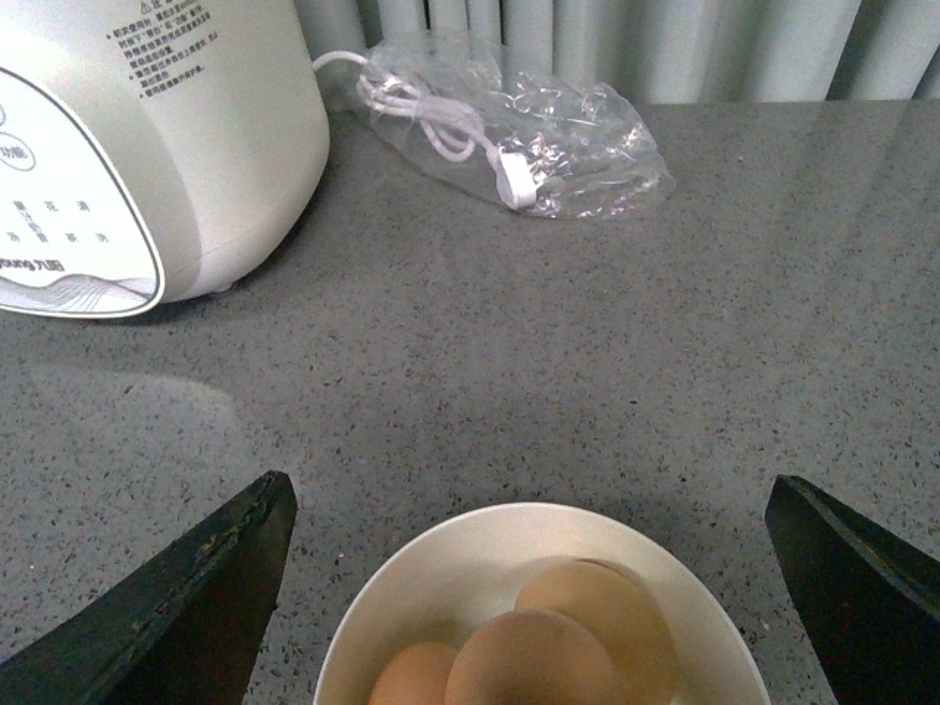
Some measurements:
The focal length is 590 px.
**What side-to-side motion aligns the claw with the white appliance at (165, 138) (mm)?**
For the white appliance at (165, 138): 141mm left.

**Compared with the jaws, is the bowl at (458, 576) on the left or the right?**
Easy: left.

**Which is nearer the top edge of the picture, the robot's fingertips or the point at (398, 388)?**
The point at (398, 388) is nearer the top of the picture than the robot's fingertips.

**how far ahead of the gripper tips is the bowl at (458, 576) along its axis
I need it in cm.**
5.2cm.

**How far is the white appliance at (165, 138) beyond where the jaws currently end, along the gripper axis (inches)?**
Approx. 7.4in.

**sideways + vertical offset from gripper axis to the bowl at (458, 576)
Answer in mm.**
Shift 12mm left and 85mm down.

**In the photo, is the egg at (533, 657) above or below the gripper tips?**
In the photo, the egg at (533, 657) is below the gripper tips.

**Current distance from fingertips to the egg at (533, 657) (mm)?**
46mm from the fingertips.

